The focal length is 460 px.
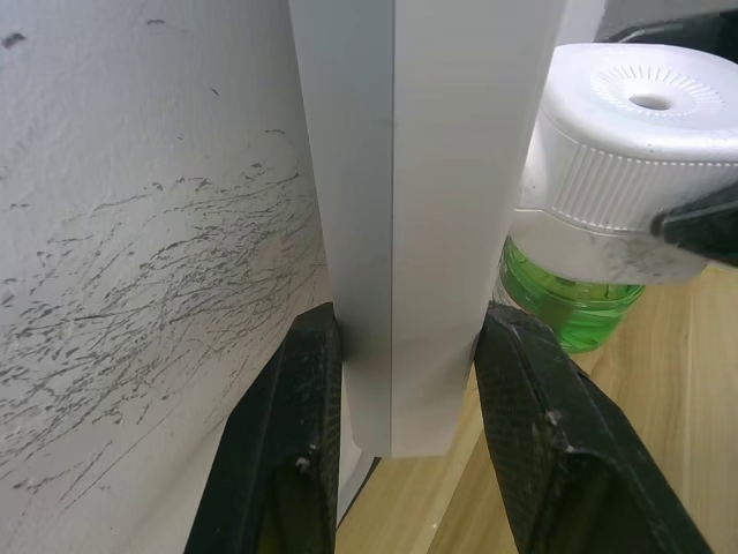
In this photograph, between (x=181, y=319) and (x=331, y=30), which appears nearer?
(x=331, y=30)

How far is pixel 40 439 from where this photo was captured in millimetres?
98

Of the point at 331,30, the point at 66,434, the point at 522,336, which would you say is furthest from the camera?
the point at 66,434

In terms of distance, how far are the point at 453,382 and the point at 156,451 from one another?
97 millimetres

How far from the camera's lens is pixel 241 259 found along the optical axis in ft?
0.421

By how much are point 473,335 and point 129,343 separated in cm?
7.9

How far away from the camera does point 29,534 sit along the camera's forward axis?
10.7 cm

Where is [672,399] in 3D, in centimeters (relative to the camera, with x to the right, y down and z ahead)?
(24.4, 10.0, 36.1)

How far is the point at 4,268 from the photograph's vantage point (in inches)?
2.94

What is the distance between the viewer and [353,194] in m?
0.066

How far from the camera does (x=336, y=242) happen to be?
0.235 ft

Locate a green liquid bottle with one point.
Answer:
[571,301]

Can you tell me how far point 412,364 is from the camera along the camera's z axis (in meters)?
0.089

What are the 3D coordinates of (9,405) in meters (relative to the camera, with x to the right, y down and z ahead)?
(-0.070, 0.025, 0.087)

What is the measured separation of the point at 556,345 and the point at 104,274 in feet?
0.285

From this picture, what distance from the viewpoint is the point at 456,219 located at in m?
0.066

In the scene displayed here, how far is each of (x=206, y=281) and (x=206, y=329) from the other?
0.018 meters

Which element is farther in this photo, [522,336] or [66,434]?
[66,434]
